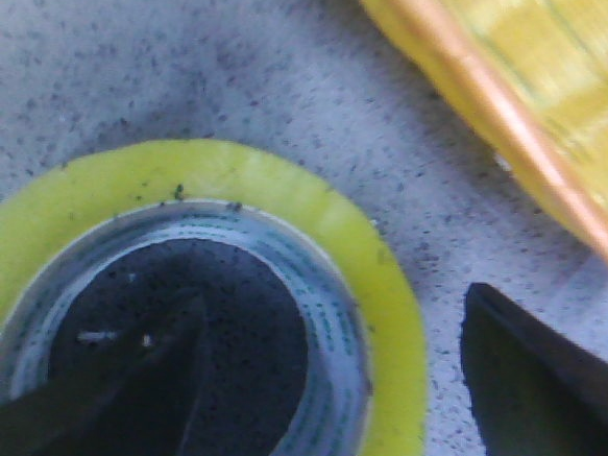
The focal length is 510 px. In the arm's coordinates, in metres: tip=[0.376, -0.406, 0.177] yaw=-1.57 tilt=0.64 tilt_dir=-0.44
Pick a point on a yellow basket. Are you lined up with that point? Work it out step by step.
Yellow basket: pixel (548, 58)
Spot straight below the gripper: (286, 336)
Gap right in the image: about 0.104 m
Gap up in the image: about 0.111 m
Image right, in the arm's axes = (cos(yaw), sin(yaw)) = (cos(-1.57), sin(-1.57)) = (0.001, -1.000)
Image up, in the arm's axes = (-sin(yaw), cos(yaw)) = (1.000, 0.001)
Move = gap right * image right + gap up * image up = 0.104 * (0.001, -1.000) + 0.111 * (1.000, 0.001) = (0.111, -0.104) m
New position = tip + move = (0.376, -0.406) + (0.111, -0.104) = (0.487, -0.510) m
Length of the move = sqrt(0.111^2 + (-0.104)^2) = 0.152 m
Lined up (within 0.02 m)? 0.152 >= 0.02, so no
